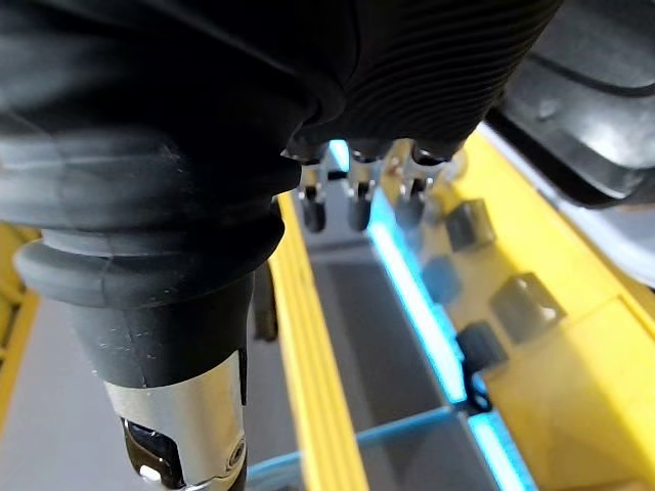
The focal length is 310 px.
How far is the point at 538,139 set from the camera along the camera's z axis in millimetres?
233

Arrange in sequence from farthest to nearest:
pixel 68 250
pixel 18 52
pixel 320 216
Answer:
pixel 320 216 > pixel 68 250 > pixel 18 52

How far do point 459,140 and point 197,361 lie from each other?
0.101 metres

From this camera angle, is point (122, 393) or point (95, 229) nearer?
point (95, 229)

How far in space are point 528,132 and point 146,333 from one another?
0.284 metres

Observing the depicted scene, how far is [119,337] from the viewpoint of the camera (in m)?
0.069

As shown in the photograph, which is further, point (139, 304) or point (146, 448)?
point (146, 448)

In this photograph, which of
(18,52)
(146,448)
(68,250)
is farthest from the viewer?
(146,448)

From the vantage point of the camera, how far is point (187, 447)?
87 millimetres

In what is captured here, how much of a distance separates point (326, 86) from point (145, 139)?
0.036 meters

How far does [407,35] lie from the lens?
2.42 inches

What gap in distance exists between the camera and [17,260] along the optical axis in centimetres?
6.0

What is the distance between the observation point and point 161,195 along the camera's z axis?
0.053 meters

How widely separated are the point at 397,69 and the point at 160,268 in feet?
0.217

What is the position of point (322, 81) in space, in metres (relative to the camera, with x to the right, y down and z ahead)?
(0.000, -0.035, 0.062)

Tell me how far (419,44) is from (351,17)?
0.056 ft

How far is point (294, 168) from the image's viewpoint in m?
0.070

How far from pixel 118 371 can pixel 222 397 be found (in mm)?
29

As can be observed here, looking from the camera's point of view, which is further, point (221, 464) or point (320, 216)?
point (320, 216)

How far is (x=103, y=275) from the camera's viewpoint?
0.189ft

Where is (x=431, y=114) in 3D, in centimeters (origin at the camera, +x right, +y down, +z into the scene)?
(3.0, -4.0, 8.5)

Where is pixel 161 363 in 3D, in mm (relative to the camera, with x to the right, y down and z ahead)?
(-39, 25, 75)

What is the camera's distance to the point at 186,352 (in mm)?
76
